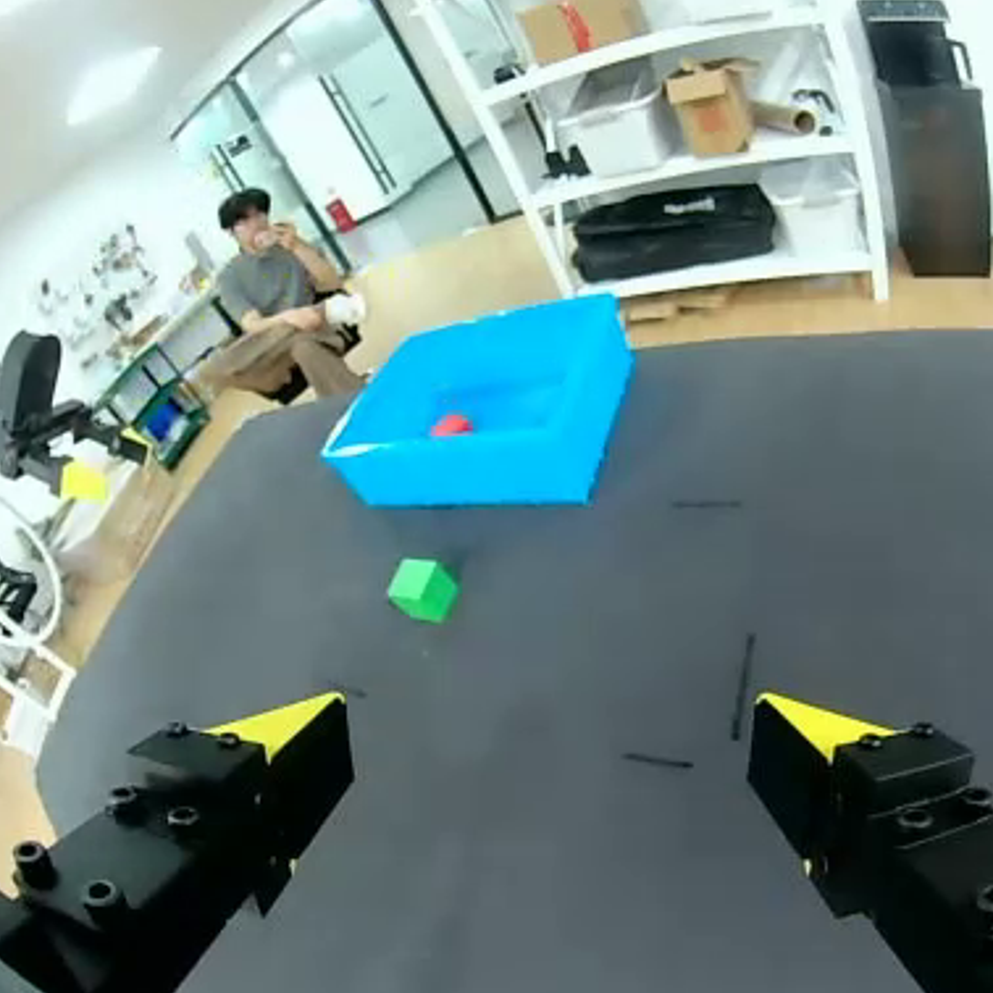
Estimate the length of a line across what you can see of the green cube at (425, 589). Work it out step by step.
True span ≈ 4.5 cm
Edges: (393, 579), (456, 599)
Span in pixels = √((456 − 393)² + (599 − 579)²) = 66 px
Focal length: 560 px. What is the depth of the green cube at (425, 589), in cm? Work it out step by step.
Depth = focal length × true span / span in pixels = 560 × 4.5 / 66 = 38.2 cm
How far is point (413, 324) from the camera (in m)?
2.677
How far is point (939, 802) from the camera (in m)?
0.063
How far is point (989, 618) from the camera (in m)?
0.223
